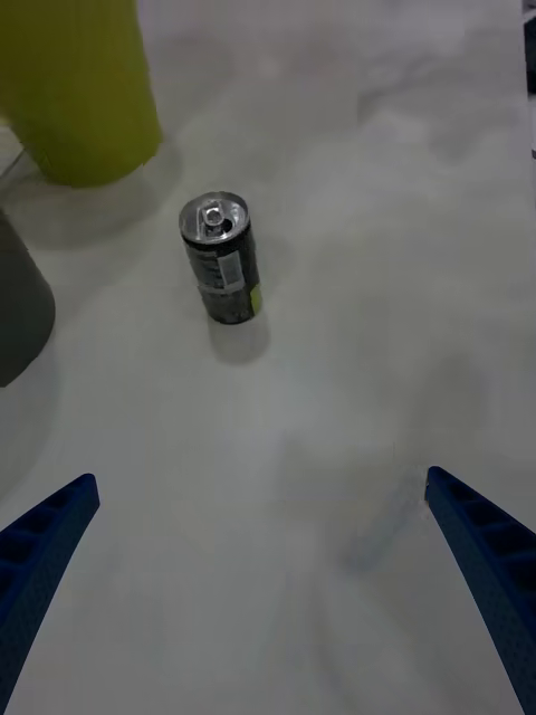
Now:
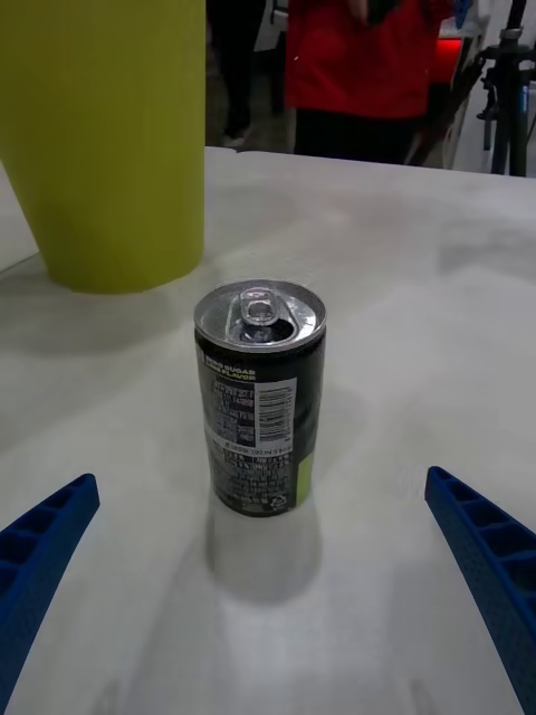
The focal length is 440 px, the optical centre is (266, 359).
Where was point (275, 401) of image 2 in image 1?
[230, 264]
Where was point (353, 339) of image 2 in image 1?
[285, 197]
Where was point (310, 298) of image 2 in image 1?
[240, 200]
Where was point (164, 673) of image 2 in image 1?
[202, 397]
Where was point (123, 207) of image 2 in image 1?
[92, 116]
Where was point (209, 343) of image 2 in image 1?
[189, 241]
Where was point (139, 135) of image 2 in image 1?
[91, 56]
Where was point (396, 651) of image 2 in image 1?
[308, 372]
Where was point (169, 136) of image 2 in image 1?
[113, 48]
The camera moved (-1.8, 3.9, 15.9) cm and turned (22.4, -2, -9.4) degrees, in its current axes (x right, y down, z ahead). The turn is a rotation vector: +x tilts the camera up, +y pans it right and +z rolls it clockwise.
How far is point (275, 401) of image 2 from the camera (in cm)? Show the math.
In image 1: (230, 264)
Lens distortion: small
Without the rotation = (230, 264) rotated by (-22.4, 2, 9.4) degrees = (247, 434)
Parallax in y = 434 - 401 = 33 px
Pixels from centre = 434 - 359 = 75 px
Depth = (focal length * move down - pixels from centre * move ahead) / parallax = (440 * 3.9 - 75 * 15.9) / 33 = (1716 - 1192.5) / 33 = 523.5 / 33 = 15.9 cm
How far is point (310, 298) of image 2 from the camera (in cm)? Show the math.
In image 1: (240, 200)
Lens distortion: small
Without the rotation = (240, 200) rotated by (-22.4, 2, 9.4) degrees = (268, 377)
Parallax in y = 377 - 298 = 79 px
Pixels from centre = 377 - 359 = 18 px
Depth = (focal length * move down - pixels from centre * move ahead) / parallax = (440 * 3.9 - 18 * 15.9) / 79 = (1716 - 286.2) / 79 = 1429.8 / 79 = 18.1 cm
